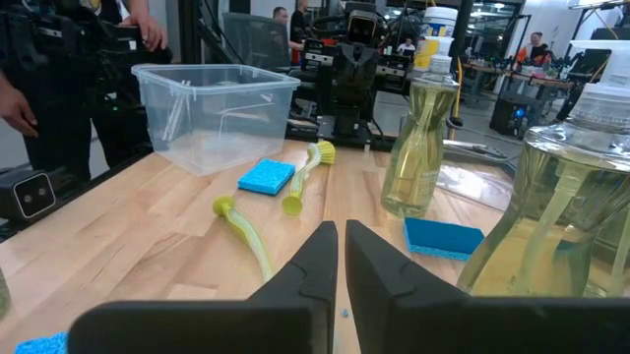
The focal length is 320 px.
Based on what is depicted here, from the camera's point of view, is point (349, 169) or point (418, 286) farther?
point (349, 169)

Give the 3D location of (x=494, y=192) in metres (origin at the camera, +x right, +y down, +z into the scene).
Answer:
(0.342, 0.025, 0.595)

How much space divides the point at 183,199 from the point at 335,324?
0.288 m

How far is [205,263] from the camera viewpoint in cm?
34.1

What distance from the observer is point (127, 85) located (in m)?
0.766

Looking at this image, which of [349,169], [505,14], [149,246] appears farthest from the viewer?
[505,14]

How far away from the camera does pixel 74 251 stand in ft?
1.102

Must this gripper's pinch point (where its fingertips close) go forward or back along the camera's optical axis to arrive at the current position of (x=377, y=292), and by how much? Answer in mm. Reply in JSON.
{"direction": "back", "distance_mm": 41}

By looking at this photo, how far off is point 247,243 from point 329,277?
317 millimetres

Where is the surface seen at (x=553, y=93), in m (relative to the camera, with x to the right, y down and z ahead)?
(3.332, -1.175, 4.362)

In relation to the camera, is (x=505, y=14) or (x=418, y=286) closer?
(x=418, y=286)

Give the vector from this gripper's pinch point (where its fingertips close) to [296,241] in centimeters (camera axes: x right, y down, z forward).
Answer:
(-3.0, 5.9, 28.6)

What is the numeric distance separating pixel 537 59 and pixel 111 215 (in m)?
6.065

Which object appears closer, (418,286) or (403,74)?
(418,286)

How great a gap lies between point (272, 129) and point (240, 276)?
1.126ft

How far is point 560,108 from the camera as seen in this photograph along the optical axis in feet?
13.981

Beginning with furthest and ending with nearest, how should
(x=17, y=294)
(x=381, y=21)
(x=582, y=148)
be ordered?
(x=381, y=21) → (x=17, y=294) → (x=582, y=148)

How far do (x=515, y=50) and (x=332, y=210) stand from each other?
19.645ft

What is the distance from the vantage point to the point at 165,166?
54.7 centimetres

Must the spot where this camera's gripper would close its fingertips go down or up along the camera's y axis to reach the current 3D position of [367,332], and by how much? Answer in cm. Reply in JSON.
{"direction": "down", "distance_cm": 1.9}

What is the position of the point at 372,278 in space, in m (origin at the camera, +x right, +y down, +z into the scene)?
(0.013, 0.022, 0.071)

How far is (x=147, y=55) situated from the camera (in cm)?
76.7

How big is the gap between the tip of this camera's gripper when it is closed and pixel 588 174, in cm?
16.7

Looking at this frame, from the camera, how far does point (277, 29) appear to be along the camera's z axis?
6.565 feet

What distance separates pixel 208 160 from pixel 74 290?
269 mm

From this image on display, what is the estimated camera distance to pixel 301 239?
0.398 metres

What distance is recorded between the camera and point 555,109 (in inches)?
169.29
